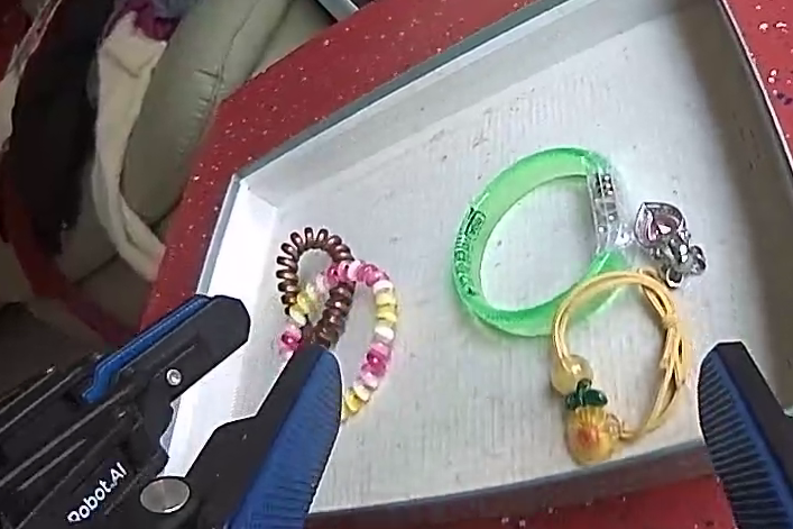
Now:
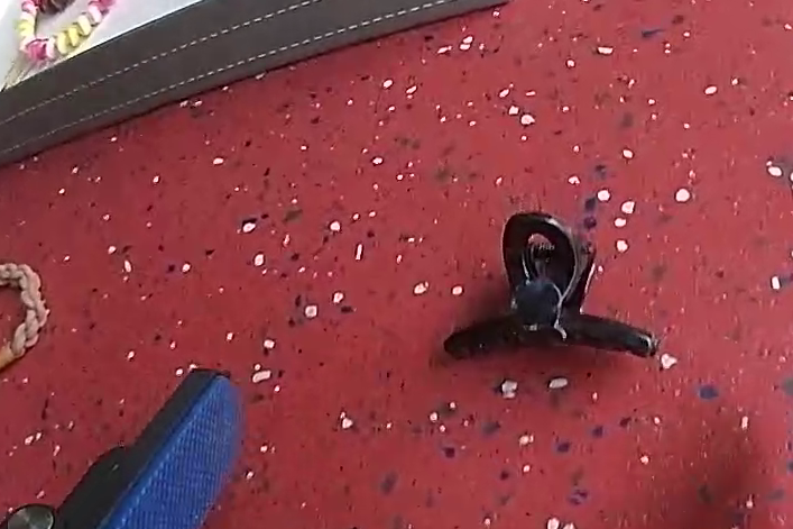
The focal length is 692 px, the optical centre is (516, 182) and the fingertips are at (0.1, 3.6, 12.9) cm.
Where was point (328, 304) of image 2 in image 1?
out of view
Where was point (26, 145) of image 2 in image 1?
[329, 525]
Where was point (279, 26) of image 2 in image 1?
[611, 480]
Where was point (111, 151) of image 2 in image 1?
out of view
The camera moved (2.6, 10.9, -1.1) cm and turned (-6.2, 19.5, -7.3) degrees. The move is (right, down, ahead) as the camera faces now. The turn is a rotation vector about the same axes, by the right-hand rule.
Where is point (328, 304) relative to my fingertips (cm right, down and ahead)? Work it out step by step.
Match in image 1: out of view, so can't triangulate
Depth by eye ≈ 16.2 cm
Right of the camera ≈ -4.6 cm
Down from the camera ≈ 3.0 cm
Offset = (right, down, depth) − fingertips = (-4.6, 3.0, 16.2) − (0.1, 3.6, 12.9) = (-4.7, -0.6, 3.3) cm
Would the fingertips close on that exact spot? no
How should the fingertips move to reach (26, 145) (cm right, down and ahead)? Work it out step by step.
Match in image 1: (329, 525)
Lens distortion: too large to triangulate
Depth by eye ≈ 21.7 cm
Right of the camera ≈ -18.8 cm
Down from the camera ≈ -1.4 cm
Offset = (right, down, depth) − fingertips = (-18.8, -1.4, 21.7) − (0.1, 3.6, 12.9) = (-18.9, -5.0, 8.8) cm
Would the fingertips close on that exact spot? no
